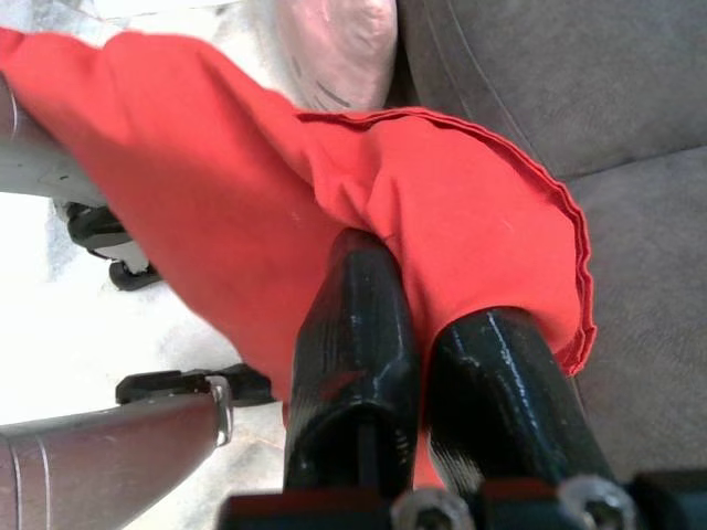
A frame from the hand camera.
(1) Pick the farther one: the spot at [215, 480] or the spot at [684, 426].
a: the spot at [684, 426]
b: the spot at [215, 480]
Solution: b
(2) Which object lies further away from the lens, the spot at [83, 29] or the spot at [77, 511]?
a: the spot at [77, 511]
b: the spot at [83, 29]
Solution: b
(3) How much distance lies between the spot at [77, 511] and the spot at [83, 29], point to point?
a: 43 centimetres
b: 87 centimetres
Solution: b
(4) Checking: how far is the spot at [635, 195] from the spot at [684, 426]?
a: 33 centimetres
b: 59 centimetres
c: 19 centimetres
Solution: c
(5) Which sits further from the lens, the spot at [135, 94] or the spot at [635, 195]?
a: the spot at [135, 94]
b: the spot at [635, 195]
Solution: b
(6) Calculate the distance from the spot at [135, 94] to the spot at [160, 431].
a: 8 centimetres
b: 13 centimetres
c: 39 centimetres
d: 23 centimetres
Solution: d
